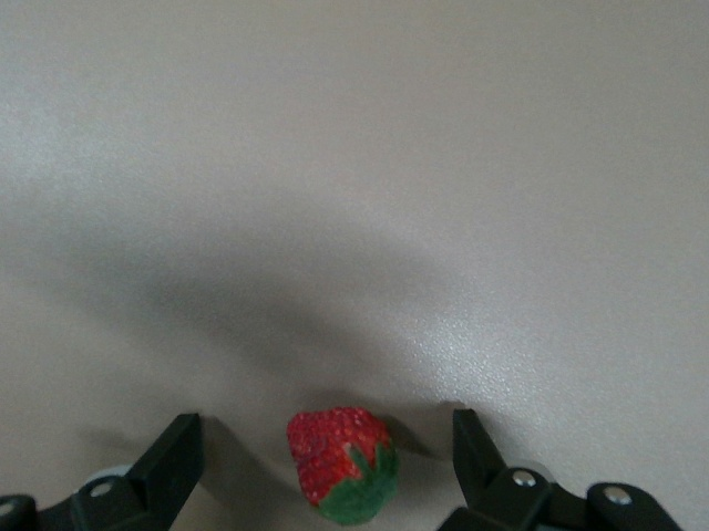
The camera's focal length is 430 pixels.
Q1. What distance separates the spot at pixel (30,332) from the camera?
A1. Around 5.8 in

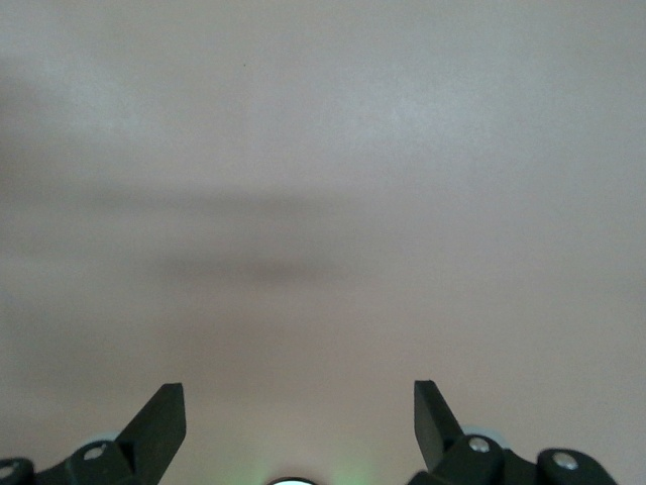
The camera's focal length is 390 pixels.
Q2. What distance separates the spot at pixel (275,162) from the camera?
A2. Around 22.2 in

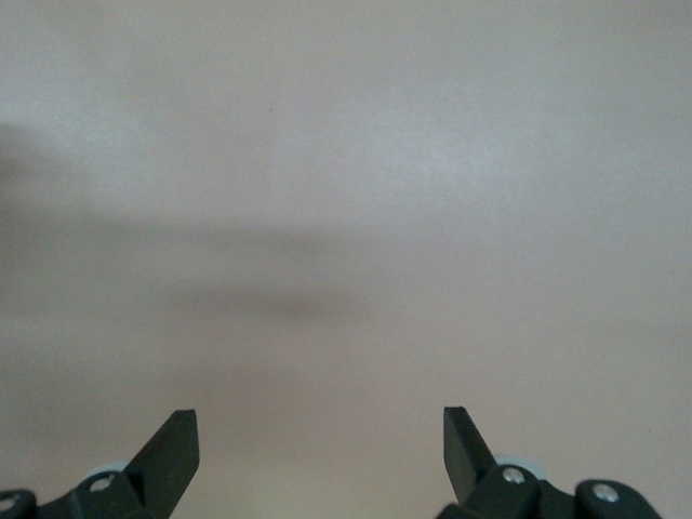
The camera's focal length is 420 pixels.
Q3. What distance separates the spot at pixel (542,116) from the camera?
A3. Around 21.2 in

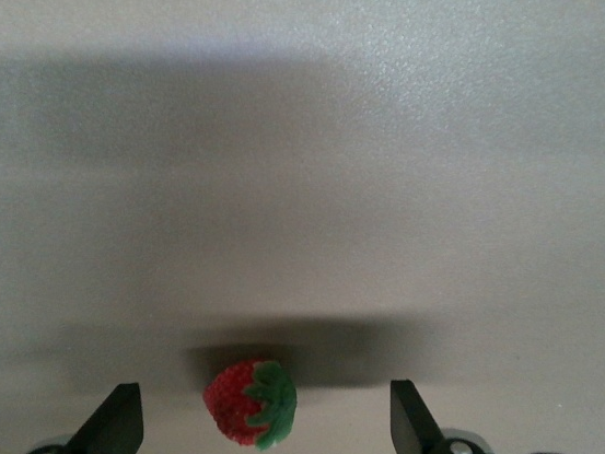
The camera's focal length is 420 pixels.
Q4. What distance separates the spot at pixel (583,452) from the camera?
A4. Around 7.3 in

